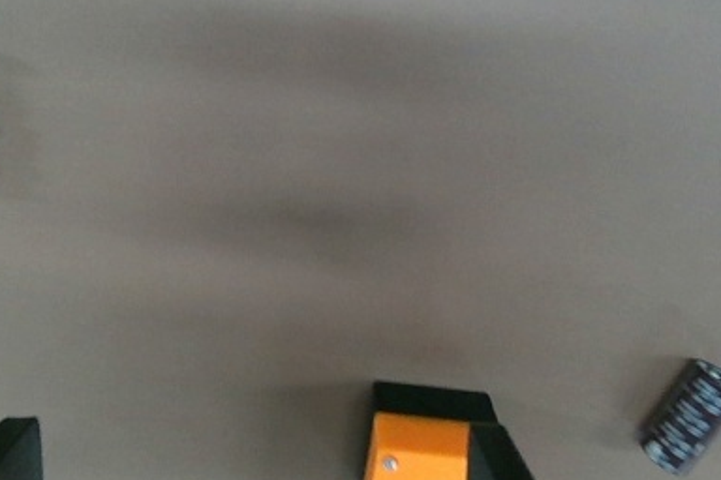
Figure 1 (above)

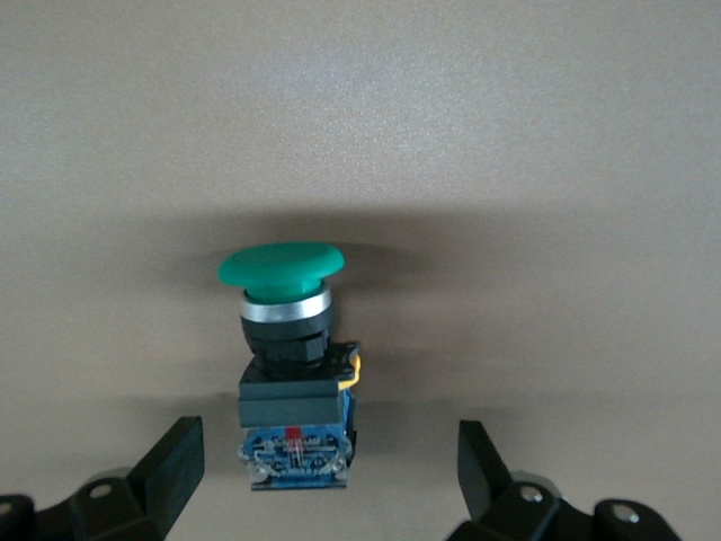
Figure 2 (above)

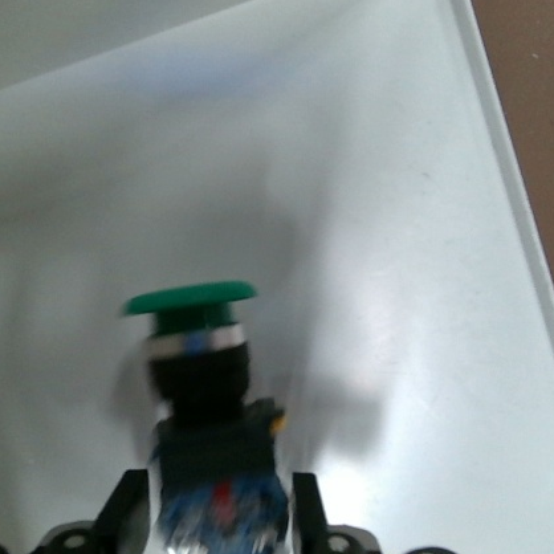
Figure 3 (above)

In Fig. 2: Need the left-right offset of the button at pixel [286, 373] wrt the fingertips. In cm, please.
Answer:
Left: 1.4 centimeters.
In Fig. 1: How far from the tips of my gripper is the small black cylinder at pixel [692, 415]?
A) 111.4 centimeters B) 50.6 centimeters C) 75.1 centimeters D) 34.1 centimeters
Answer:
D
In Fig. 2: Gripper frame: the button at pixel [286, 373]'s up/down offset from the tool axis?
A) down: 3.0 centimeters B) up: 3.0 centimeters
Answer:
B
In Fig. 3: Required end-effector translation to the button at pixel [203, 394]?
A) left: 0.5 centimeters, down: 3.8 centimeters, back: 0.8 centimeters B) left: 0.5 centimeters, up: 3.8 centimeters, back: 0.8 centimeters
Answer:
B
